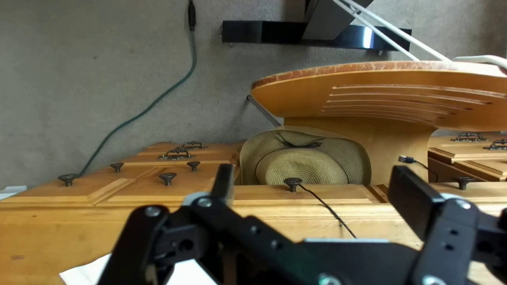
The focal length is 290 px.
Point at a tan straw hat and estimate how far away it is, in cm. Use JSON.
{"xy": [309, 153], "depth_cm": 63.4}
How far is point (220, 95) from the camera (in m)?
1.116
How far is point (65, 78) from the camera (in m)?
1.150
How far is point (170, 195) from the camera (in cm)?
45.2
